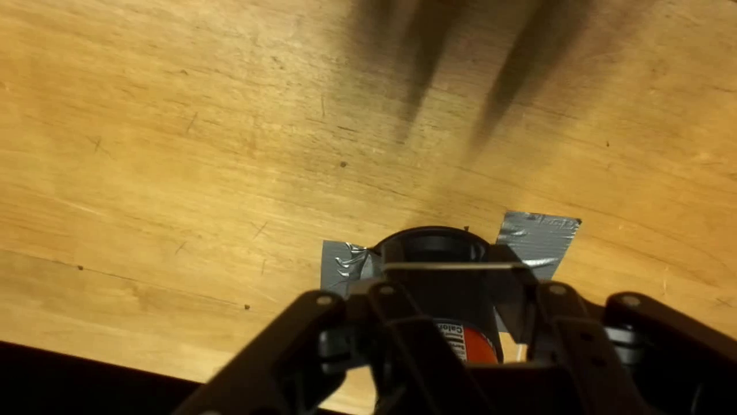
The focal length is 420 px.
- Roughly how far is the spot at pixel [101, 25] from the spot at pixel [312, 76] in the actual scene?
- 10.8 cm
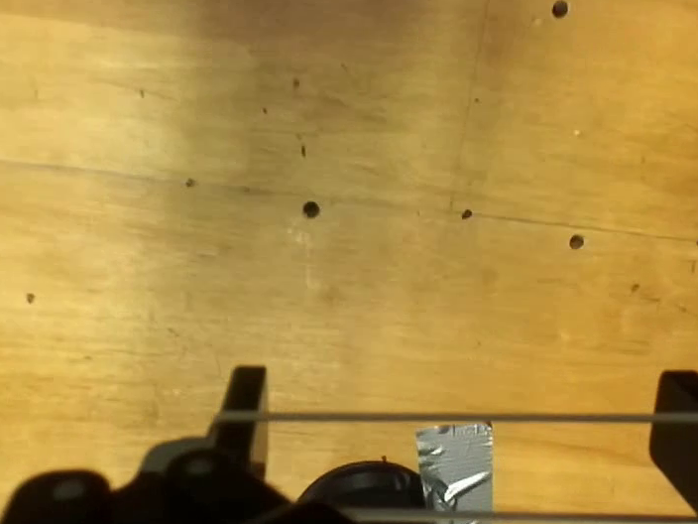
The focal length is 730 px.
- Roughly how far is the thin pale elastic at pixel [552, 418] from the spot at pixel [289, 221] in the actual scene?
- 20.7 cm
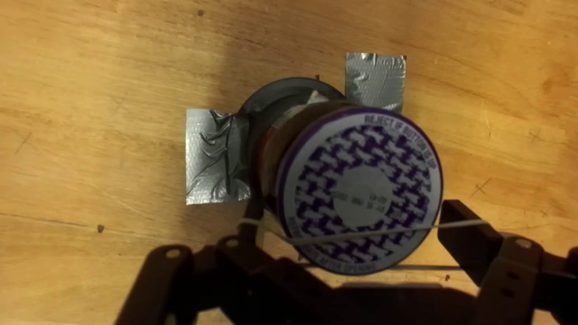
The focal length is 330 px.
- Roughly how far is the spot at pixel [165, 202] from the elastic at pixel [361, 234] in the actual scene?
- 16.9 cm
